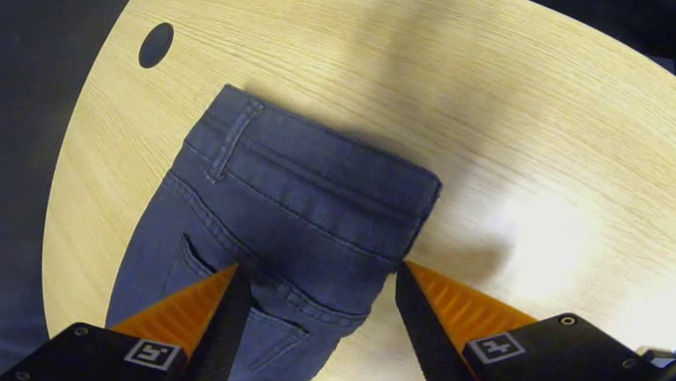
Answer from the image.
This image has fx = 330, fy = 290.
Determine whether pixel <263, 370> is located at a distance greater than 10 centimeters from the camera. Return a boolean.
True

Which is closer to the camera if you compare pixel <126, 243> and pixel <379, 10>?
It looks like pixel <379, 10> is nearer.

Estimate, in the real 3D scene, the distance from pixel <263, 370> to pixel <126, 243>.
It comes to 19.2 centimeters.

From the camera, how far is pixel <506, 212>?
I'd say 16.1 centimeters.

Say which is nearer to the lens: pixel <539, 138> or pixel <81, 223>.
That would be pixel <539, 138>.

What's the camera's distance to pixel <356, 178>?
That's 16.7 centimeters.

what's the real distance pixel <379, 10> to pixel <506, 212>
Around 16.8 centimeters, point to point.

